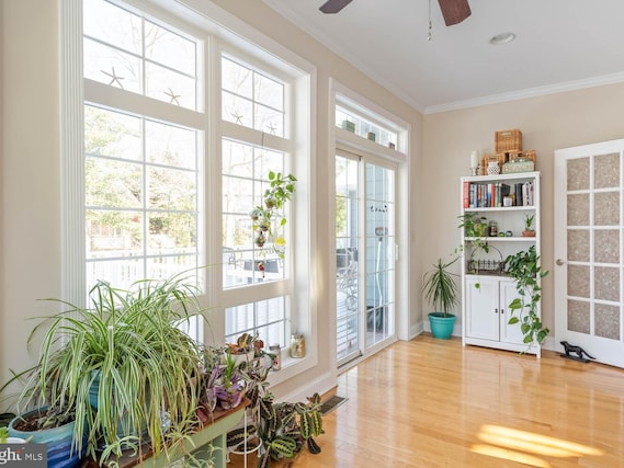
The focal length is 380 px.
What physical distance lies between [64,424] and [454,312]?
4.27 m

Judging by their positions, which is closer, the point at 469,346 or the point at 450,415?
the point at 450,415

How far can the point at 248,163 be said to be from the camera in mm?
2546

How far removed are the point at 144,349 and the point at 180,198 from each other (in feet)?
3.35

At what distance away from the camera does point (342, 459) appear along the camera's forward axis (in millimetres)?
2125

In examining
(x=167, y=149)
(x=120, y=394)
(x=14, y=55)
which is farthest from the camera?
(x=167, y=149)

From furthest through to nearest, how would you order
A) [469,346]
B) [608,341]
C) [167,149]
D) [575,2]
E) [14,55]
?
[469,346] → [608,341] → [575,2] → [167,149] → [14,55]

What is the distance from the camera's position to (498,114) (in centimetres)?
435

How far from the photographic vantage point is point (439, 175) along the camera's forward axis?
4761 millimetres

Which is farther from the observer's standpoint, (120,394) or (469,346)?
(469,346)

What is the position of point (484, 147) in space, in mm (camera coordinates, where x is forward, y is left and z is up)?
(4448, -2049, 1030)

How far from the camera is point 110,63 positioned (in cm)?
184

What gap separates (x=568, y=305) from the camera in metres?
3.85

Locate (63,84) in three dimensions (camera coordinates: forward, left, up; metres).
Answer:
(1.56, 1.01, 0.60)

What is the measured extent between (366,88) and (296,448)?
306cm

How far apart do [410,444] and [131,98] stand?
8.06ft

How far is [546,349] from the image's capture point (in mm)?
4032

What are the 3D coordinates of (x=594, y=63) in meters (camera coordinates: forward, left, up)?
(3.45, -2.63, 1.59)

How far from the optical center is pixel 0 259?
1409mm

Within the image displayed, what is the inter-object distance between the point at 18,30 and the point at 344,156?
2.53 m

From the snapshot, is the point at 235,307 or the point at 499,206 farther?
the point at 499,206

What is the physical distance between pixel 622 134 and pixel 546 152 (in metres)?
0.66

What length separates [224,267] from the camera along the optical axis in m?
2.36
